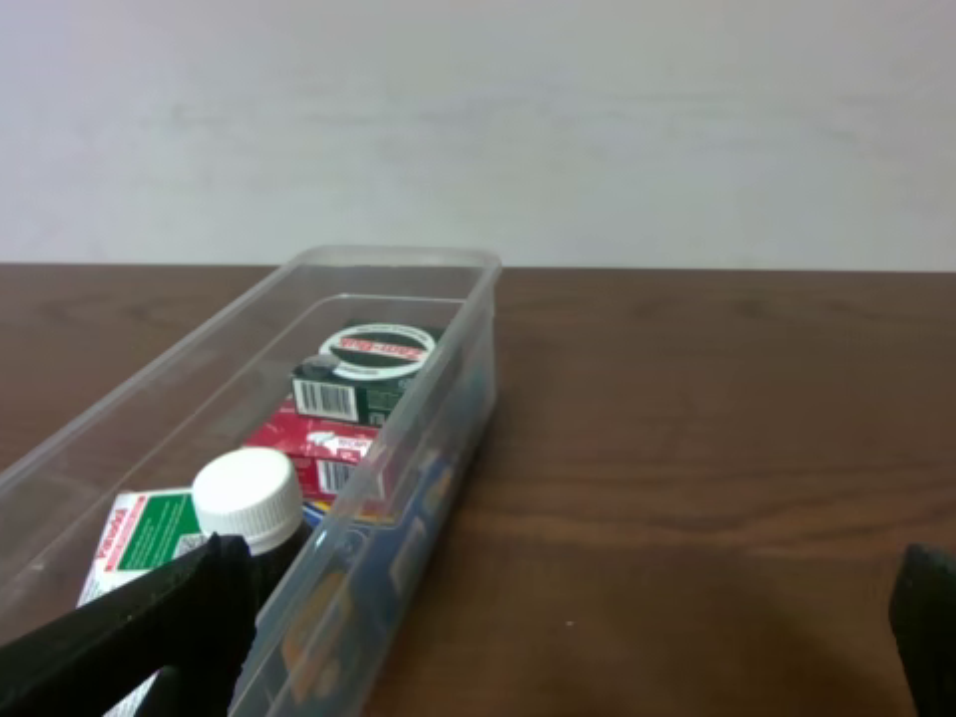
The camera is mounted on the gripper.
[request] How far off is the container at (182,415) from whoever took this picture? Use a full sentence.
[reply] Along the camera's viewing axis, the container is 11.5 inches out.
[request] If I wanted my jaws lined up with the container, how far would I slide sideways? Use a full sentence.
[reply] Laterally, the container lies away from the gripper tips by 7.0 inches to the left.
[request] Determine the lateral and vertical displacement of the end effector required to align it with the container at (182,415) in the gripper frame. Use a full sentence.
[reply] The in-plane displacement from the gripper axis to the container at (182,415) amounts to 7.0 inches to the left and 3.0 inches down.
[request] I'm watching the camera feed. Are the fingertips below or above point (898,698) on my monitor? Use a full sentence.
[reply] The fingertips appear above point (898,698) in the picture.
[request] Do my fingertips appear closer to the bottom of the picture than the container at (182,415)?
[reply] Yes.
